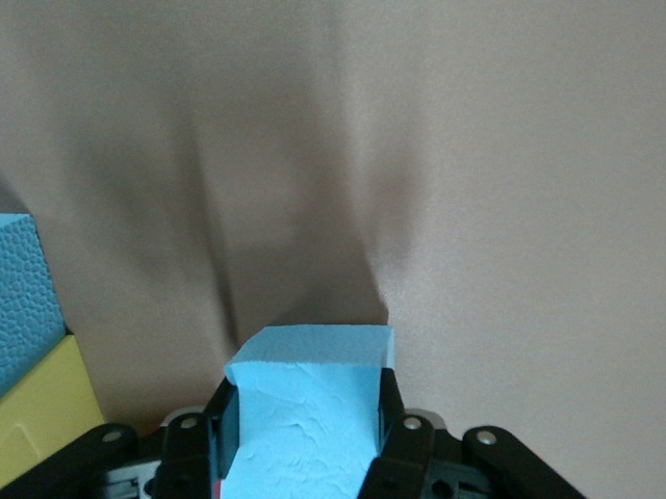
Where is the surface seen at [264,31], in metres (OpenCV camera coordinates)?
(-0.025, -0.079, 0.142)

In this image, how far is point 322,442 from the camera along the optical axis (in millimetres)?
139

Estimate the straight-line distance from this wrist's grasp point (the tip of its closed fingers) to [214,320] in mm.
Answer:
59

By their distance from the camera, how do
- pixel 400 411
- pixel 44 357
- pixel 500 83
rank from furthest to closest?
pixel 44 357, pixel 500 83, pixel 400 411

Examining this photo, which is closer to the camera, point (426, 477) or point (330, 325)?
point (426, 477)

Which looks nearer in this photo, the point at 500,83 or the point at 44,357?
the point at 500,83

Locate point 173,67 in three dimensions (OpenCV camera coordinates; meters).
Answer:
(-0.059, -0.068, 0.145)

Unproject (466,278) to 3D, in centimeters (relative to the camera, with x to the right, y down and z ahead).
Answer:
(5.8, 1.1, 18.0)

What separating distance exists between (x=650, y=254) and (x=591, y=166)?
0.053 metres

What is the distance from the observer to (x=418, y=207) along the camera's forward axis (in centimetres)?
16.7

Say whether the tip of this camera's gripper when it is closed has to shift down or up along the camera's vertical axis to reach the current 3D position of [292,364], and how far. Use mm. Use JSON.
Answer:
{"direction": "up", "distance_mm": 24}

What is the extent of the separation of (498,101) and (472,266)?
69mm

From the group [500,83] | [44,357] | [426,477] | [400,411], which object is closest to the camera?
[426,477]

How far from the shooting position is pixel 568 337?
193mm

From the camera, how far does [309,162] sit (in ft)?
0.523

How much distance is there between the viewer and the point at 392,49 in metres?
0.145

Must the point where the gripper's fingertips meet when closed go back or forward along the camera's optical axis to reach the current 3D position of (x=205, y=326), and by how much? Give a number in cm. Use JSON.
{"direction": "forward", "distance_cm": 2.2}

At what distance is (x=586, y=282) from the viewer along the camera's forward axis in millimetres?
182

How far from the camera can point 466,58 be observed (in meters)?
0.146

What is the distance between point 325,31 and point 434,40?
3.9 cm

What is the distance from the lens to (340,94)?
5.91 inches

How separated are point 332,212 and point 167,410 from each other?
0.440 ft

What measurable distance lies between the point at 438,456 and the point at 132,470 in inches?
3.16

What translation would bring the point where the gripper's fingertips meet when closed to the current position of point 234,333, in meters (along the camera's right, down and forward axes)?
(-0.037, -0.025, 0.024)

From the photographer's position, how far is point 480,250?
0.175 metres

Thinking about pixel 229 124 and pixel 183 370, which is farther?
pixel 183 370

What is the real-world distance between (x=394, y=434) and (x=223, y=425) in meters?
0.053
